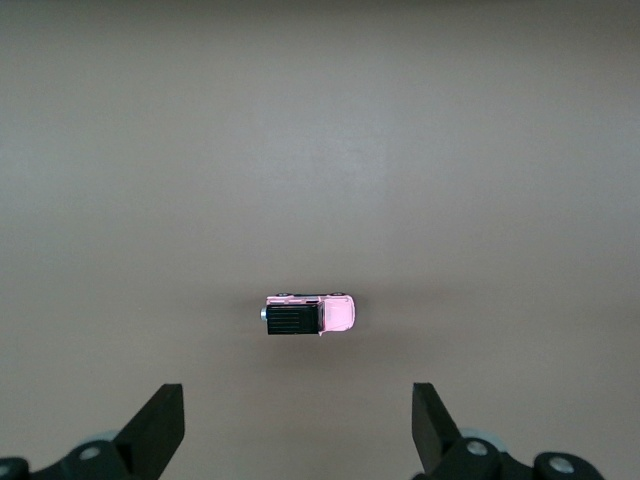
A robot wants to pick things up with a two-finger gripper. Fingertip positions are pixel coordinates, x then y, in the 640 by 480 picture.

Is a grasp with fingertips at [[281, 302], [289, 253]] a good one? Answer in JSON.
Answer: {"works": false, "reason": "finger_hits_object"}

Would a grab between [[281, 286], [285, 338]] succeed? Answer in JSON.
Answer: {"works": true}

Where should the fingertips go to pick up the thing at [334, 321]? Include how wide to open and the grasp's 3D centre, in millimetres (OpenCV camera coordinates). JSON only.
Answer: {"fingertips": [[308, 289], [309, 335]], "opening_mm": 68, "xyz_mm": [-20, 97, 554]}

